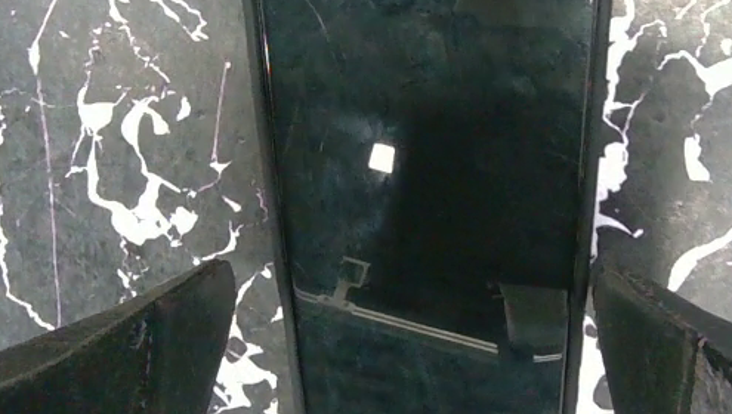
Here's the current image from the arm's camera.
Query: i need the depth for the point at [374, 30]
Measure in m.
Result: 0.133 meters
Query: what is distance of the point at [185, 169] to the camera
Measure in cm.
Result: 17.0 centimeters
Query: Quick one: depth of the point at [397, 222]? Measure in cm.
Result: 14.8 centimeters
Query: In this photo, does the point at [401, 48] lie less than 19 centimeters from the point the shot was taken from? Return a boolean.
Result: True
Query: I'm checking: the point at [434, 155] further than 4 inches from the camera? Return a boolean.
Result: True
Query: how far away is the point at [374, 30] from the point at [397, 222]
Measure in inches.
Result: 1.7 inches
